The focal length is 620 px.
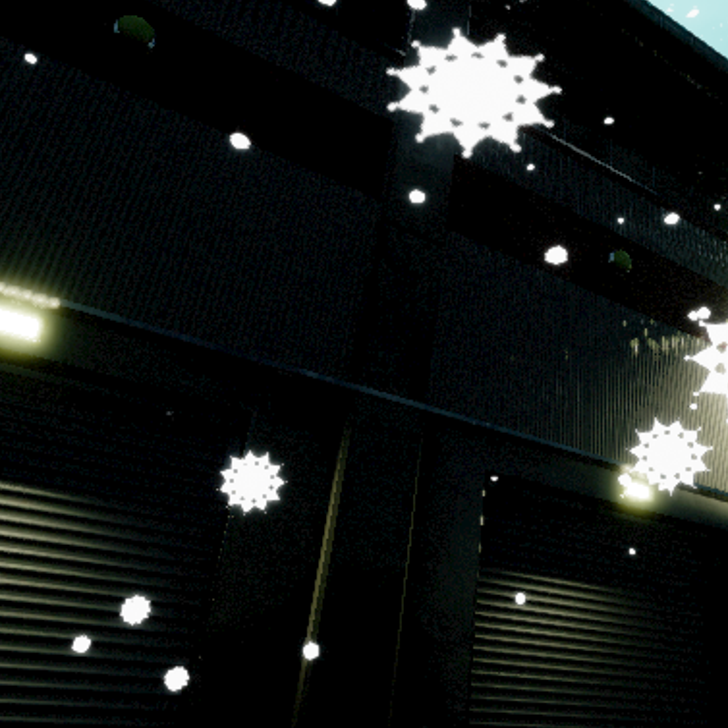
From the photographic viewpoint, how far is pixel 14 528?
6309 millimetres

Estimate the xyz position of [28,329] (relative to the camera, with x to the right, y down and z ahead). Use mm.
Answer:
(-3128, -328, 6480)

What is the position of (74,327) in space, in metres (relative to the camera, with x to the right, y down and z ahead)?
(-2.85, -0.37, 6.81)

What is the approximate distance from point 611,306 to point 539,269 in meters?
1.53

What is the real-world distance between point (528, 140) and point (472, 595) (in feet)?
25.3

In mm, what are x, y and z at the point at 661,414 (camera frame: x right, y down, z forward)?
(5016, 828, 9674)

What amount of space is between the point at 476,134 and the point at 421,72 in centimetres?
12

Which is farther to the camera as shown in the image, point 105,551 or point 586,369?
point 586,369

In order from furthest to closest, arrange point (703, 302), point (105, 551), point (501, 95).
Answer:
point (703, 302) > point (105, 551) > point (501, 95)

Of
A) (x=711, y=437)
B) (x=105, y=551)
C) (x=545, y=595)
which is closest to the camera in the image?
(x=105, y=551)

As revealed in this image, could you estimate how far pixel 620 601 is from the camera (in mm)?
8522

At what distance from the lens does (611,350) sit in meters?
9.72

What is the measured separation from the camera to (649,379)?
9851 mm

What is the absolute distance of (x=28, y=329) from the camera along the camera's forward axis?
21.3 ft

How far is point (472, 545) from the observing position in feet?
24.9

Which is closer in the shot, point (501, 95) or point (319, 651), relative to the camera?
point (501, 95)

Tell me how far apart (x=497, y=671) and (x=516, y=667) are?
11.8 inches

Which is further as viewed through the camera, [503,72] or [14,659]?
[14,659]

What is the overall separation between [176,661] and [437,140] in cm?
769

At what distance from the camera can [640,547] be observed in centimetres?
899

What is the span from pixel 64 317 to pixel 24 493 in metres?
1.76

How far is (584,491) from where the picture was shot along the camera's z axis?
8.53 meters

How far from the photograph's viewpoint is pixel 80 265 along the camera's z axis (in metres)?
7.05
